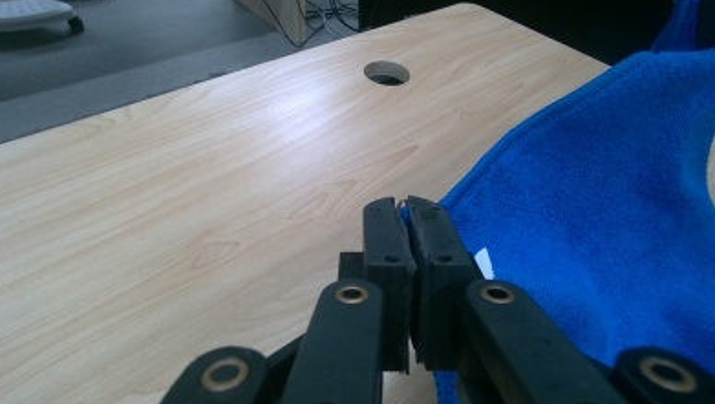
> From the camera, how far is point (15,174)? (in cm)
Roughly 28.2 cm from the viewpoint.
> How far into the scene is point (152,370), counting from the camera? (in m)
About 0.202 m from the camera.
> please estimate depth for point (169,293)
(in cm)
I'd estimate 23.1 cm.
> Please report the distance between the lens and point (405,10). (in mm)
Approximately 1496 mm.
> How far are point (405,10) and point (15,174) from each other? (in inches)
About 57.6 in, straight-line.
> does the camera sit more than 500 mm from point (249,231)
No.
